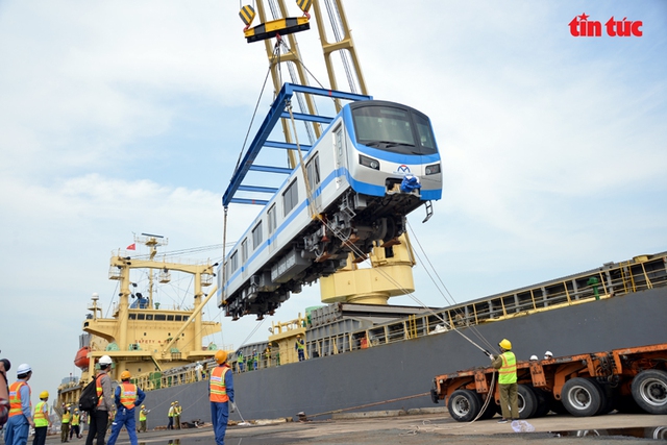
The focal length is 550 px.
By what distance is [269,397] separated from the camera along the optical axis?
827 inches

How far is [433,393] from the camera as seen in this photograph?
10023 millimetres

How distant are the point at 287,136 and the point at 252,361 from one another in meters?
10.3

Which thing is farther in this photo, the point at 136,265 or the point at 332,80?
the point at 136,265

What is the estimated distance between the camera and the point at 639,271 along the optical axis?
37.0 feet

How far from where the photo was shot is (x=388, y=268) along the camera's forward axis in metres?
22.4

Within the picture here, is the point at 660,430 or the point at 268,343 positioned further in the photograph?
the point at 268,343

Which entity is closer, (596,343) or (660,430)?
(660,430)

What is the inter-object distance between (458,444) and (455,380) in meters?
4.19

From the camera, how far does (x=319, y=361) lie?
716 inches

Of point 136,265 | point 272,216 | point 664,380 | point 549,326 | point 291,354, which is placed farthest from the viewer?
point 136,265

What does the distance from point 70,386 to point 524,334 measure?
36491 mm

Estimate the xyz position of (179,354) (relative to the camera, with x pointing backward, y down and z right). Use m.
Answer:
(-33.31, 8.04, -9.34)

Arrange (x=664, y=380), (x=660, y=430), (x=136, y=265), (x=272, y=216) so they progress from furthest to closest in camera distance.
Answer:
(x=136, y=265)
(x=272, y=216)
(x=664, y=380)
(x=660, y=430)

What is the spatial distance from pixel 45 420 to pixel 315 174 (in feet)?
23.7

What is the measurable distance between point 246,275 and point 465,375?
1002cm

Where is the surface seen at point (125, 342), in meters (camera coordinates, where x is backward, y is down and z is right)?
(-32.16, 7.03, -12.20)

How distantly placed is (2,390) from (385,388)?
12.5 meters

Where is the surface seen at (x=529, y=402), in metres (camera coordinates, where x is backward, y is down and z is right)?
(-8.56, 2.82, 3.07)

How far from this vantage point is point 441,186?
11.6 meters

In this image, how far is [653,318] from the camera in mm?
10391

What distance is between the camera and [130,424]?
23.8ft

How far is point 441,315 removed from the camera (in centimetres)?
1513
